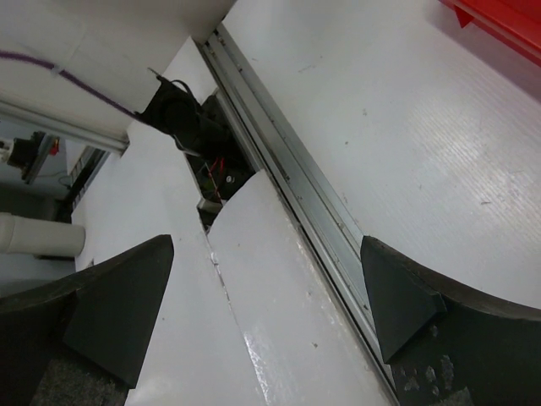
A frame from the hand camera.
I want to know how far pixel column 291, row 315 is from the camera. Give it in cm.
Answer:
38.7 cm.
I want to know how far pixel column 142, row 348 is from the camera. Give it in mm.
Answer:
118 mm.
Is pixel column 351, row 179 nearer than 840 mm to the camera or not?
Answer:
Yes.
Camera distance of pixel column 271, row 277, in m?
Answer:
0.417 m.
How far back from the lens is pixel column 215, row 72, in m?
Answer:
0.618 m.
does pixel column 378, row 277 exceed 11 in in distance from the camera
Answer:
No.
